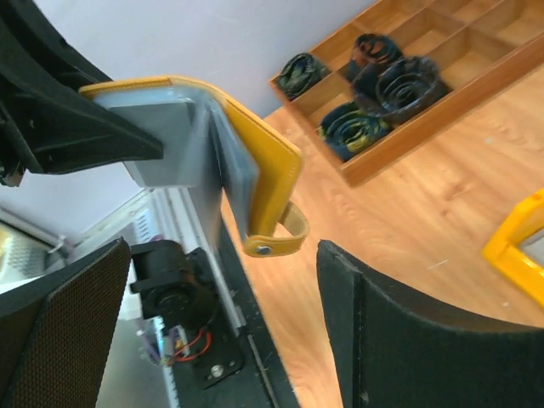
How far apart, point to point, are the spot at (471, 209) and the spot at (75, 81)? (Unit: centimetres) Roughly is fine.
43 centimetres.
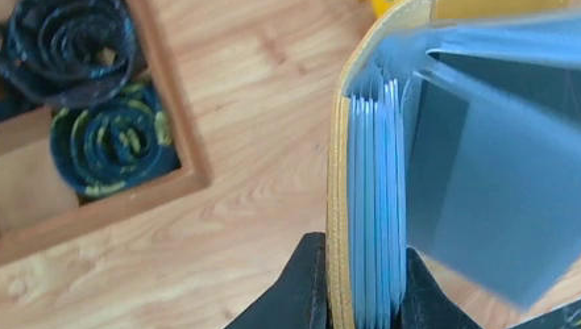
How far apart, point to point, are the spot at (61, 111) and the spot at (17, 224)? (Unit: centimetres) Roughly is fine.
11 centimetres.
